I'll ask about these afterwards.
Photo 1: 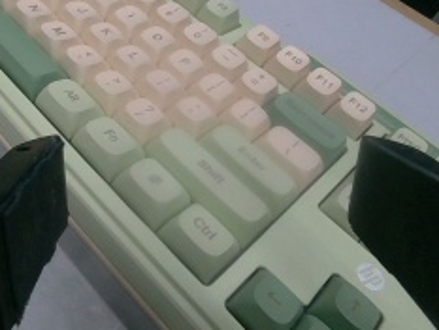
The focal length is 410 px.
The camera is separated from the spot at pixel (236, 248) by 13.5 centimetres.
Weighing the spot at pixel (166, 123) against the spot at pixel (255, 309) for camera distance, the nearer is the spot at pixel (255, 309).
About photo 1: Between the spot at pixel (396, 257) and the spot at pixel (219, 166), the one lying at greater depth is the spot at pixel (219, 166).
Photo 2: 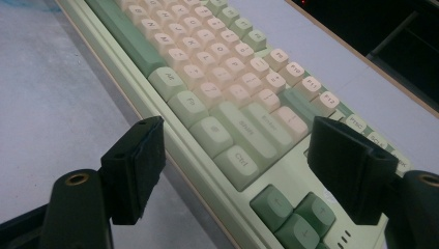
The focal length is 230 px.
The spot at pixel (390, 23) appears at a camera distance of 129.8 centimetres.
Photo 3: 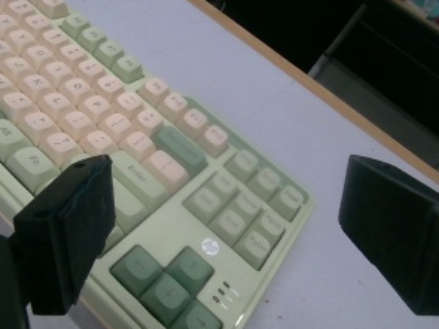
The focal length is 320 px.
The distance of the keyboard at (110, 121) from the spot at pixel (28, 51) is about 7.7 centimetres.
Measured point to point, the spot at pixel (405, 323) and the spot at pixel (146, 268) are 20.9 centimetres apart.
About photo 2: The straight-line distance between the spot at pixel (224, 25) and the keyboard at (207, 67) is 6.0 centimetres.
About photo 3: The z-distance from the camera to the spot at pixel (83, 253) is 7.5 centimetres.
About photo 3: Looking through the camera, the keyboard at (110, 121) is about 19.9 centimetres away.
